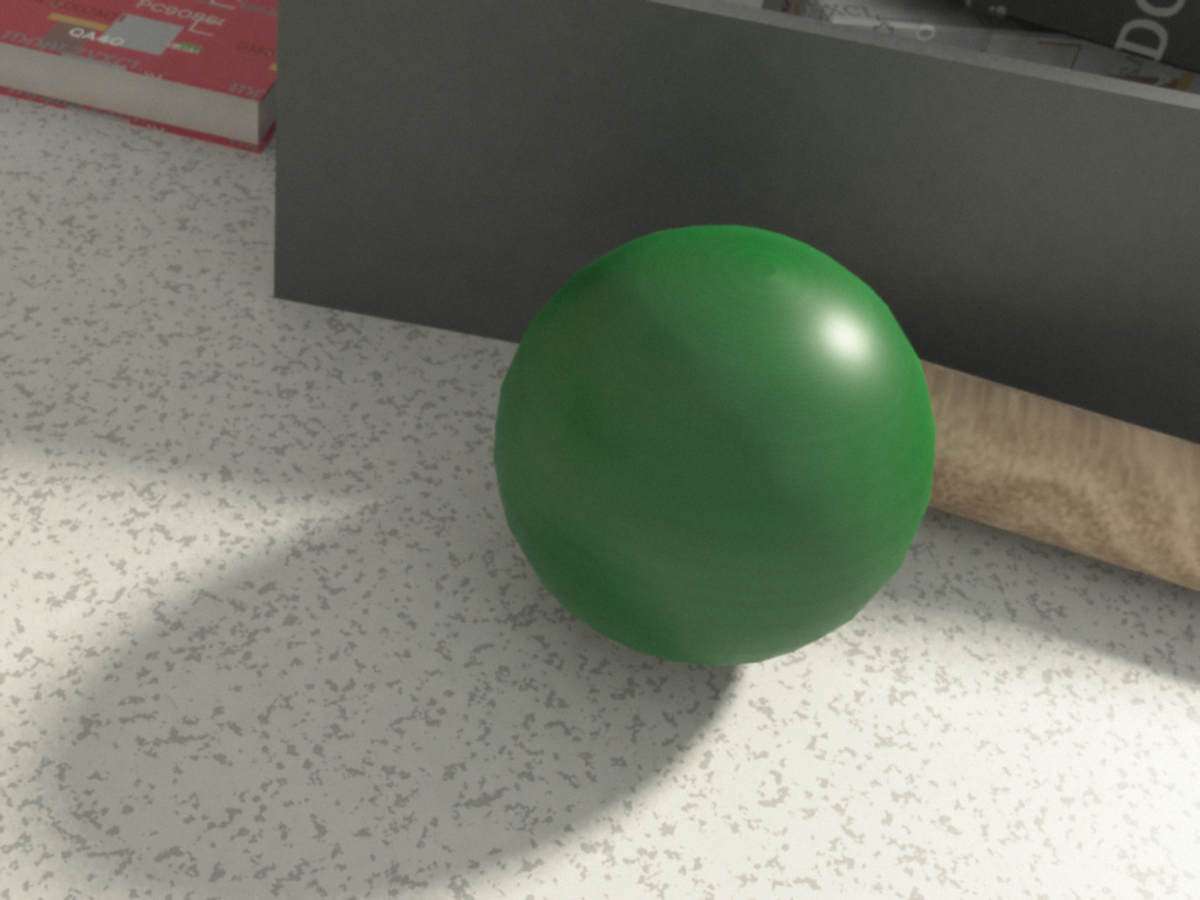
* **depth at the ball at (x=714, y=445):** 7.4 in
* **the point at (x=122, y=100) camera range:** 12.6 in
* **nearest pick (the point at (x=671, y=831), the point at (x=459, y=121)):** the point at (x=671, y=831)
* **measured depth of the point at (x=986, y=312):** 10.7 in
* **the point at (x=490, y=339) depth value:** 11.3 in
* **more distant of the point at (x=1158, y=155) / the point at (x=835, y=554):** the point at (x=1158, y=155)
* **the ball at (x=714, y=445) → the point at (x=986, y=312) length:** 4.1 in
